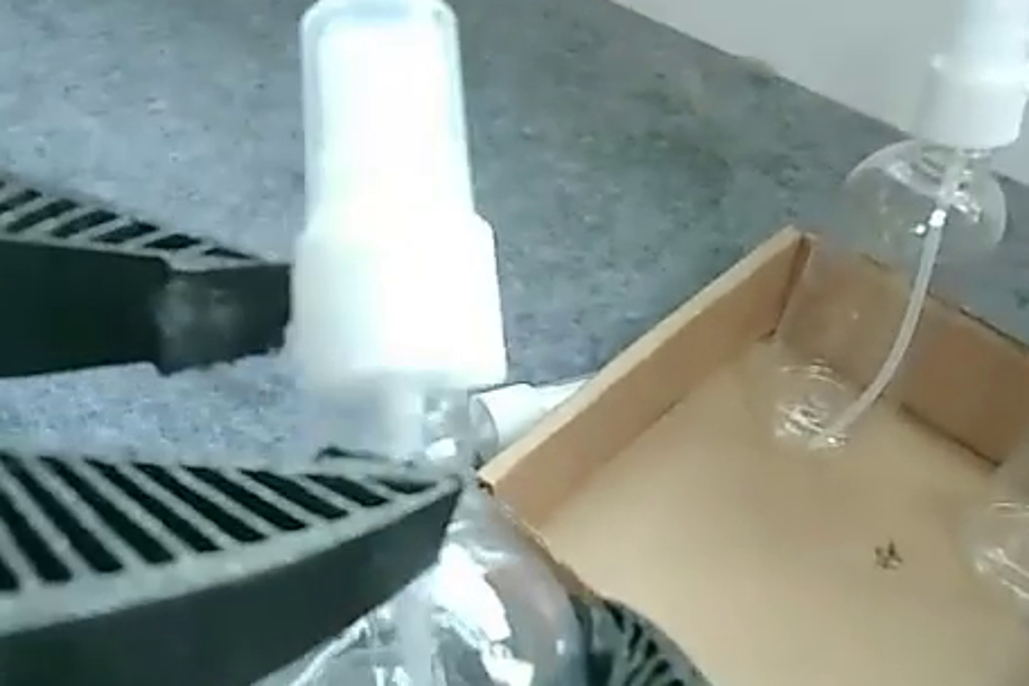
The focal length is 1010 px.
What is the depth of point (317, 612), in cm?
9.1
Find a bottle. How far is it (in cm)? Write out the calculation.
Position in the image: (921, 206)
Edges: (859, 166), (999, 239)
Span in the image = sqrt((999 - 859)**2 + (239 - 166)**2) = 158 px
True span ~ 3.9 cm
Distance from the camera = focal length * true span / span in the image = 1010 * 3.9 / 158 = 24.9 cm
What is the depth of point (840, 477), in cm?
30.8
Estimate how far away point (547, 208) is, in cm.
38.8
